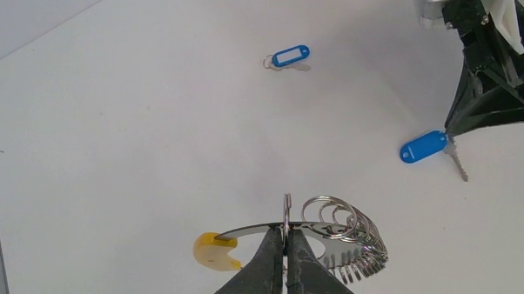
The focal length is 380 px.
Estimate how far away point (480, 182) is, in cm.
36.7
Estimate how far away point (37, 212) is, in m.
0.465
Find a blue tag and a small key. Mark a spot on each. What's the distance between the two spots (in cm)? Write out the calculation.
Blue tag: pixel (294, 54), depth ≈ 47.0 cm
Small key: pixel (450, 150), depth ≈ 38.3 cm
Gap across the image ≈ 20.5 cm
Depth gap = 47.0 − 38.3 = 8.7 cm
Distance = √(gap across the image² + depth gap²) = √(20.5² + 8.7²) = 22.3 cm
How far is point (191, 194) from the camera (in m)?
0.429
